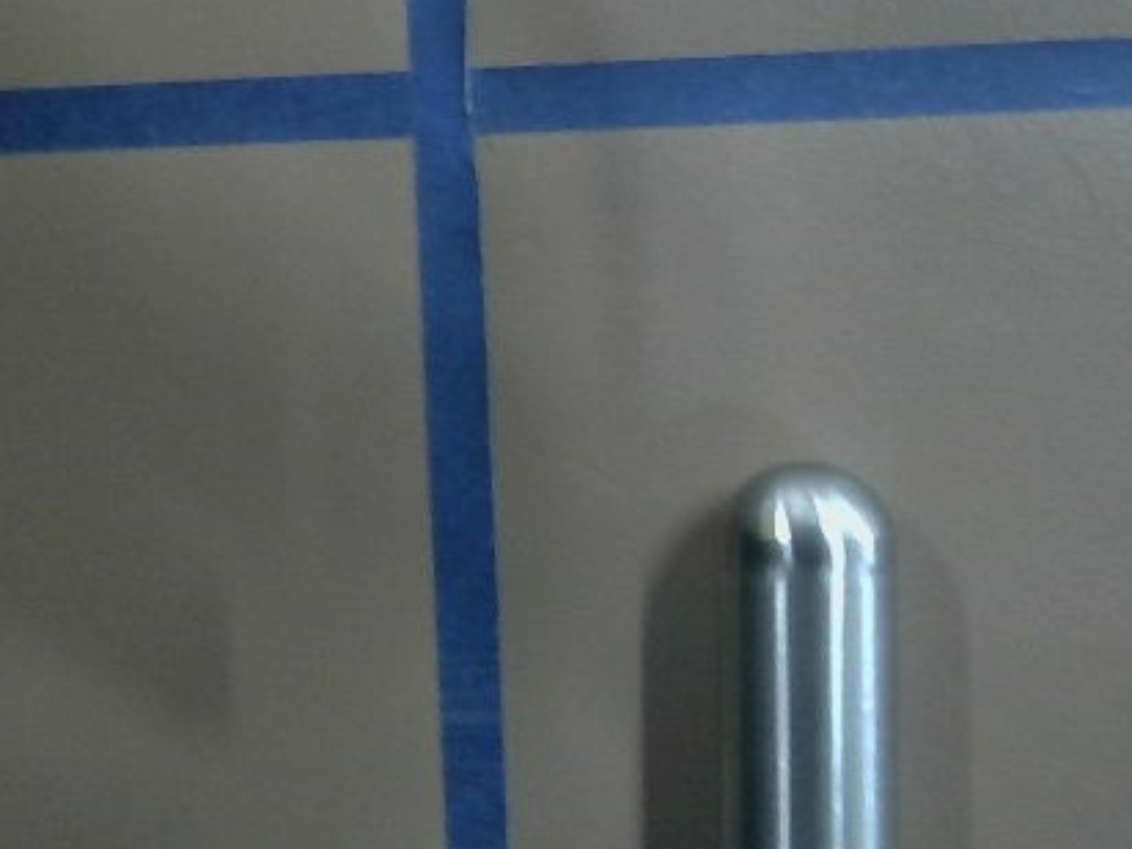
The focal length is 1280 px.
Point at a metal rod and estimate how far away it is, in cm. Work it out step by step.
Location: (811, 531)
Edge pixels: (740, 718), (888, 718)
Span in the image = 888 - 740 = 148 px
True span ~ 2.1 cm
Depth = focal length * true span / span in the image = 1280 * 2.1 / 148 = 18.2 cm
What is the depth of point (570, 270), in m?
0.190
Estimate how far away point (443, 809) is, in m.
0.196
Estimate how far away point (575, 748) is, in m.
0.194
